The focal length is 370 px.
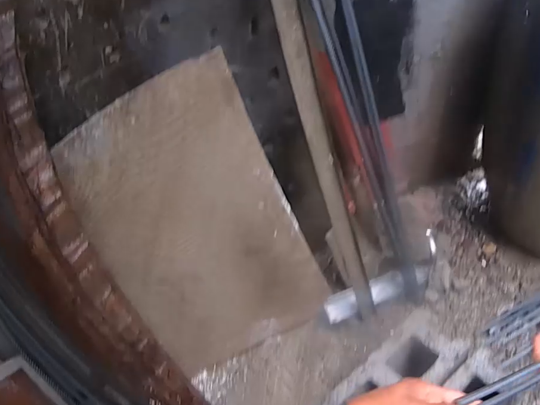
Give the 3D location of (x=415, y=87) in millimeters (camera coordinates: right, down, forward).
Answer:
(296, -260, 729)

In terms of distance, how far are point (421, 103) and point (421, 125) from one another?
0.233ft

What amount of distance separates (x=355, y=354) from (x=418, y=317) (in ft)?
0.727

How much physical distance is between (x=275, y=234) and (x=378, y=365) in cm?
30.0

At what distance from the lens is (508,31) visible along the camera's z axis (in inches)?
20.23

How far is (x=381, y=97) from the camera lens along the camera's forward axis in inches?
29.06

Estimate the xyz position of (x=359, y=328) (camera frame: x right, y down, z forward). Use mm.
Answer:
(194, 283, 773)

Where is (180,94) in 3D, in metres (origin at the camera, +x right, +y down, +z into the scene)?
(-0.148, -0.165, 0.545)

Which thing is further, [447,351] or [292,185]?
[292,185]

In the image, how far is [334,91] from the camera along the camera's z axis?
1.940 ft

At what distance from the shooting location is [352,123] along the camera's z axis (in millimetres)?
615

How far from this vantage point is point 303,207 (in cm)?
84.1

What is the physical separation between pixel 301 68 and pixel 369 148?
232mm

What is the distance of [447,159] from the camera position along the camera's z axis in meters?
0.946

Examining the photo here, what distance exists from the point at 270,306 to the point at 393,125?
486 mm

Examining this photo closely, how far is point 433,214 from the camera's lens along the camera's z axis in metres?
0.926

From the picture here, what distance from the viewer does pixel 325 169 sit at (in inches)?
21.98

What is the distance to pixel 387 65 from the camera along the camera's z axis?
2.249 ft

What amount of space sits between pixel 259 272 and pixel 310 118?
1.091ft
